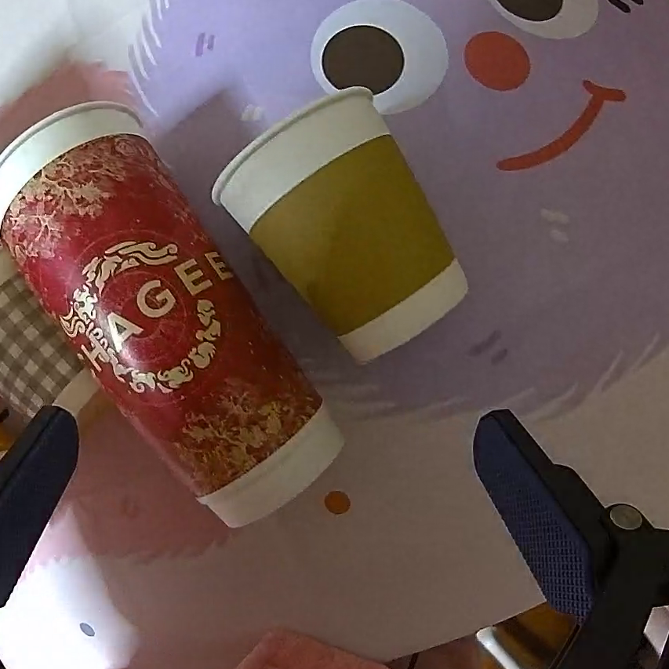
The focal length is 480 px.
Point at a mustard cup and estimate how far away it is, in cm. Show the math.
Position in the image: (349, 222)
Endpoints: (277, 123), (424, 329)
Size in the image = sqrt((424 - 277)**2 + (329 - 123)**2) = 253 px
Real size ~ 8.4 cm
Distance from the camera = focal length * real size / size in the image = 480 * 8.4 / 253 = 15.9 cm
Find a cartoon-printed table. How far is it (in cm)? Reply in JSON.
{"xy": [608, 230], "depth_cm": 18.2}
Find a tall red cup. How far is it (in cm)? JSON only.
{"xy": [161, 308], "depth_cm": 15.8}
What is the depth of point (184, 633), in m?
0.216
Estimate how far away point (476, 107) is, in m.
0.198
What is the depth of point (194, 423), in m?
0.156
